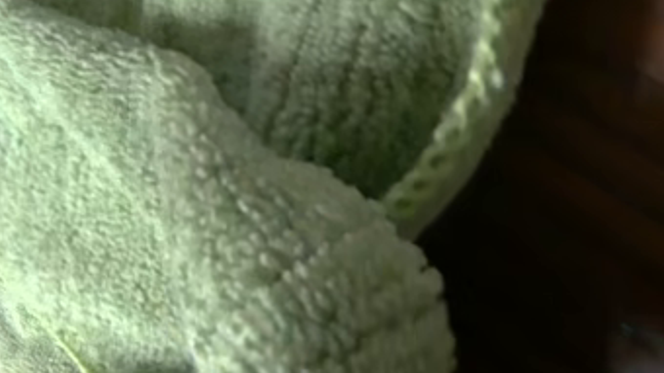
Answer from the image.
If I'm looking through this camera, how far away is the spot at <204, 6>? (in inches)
4.2in.
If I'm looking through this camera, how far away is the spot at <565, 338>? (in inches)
3.1in.
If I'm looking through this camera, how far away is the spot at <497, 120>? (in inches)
2.9in.
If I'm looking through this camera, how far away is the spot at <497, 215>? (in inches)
3.2in.
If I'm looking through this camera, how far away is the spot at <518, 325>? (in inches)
3.2in.
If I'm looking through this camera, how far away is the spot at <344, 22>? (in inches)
3.5in.
